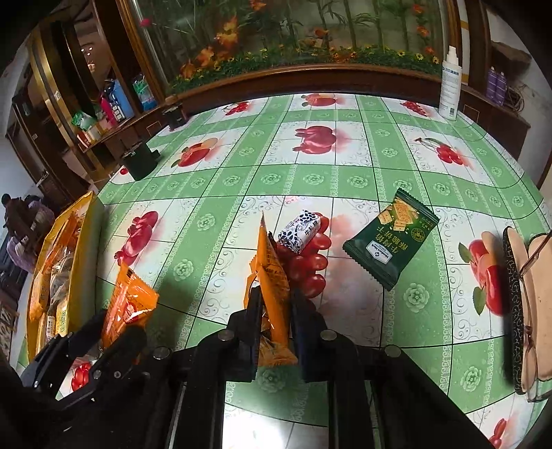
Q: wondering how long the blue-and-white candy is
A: 3.9 cm
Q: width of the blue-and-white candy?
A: 2.3 cm
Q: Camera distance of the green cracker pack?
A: 15.3 cm
